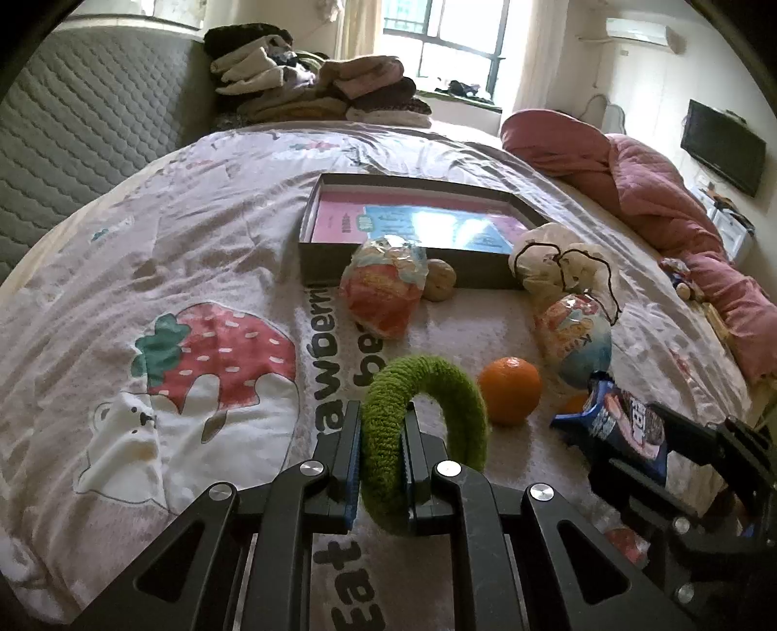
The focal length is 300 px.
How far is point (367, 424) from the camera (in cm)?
10.2
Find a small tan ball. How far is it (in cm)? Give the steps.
Pixel: (440, 287)
Edge pixels: (437, 302), (442, 260)
Apparent span = sqrt((442 - 437)**2 + (302 - 260)**2) = 42 px
Physical span ~ 3.2 cm
Depth = focal length * physical span / apparent span = 300 * 3.2 / 42 = 22.9 cm
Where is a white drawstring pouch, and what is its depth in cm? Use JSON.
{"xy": [559, 265], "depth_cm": 22.2}
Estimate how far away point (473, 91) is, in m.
2.284
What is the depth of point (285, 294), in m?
0.222
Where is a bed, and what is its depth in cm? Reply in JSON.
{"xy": [146, 233], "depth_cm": 26.5}
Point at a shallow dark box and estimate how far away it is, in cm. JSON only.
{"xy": [482, 269], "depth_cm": 24.1}
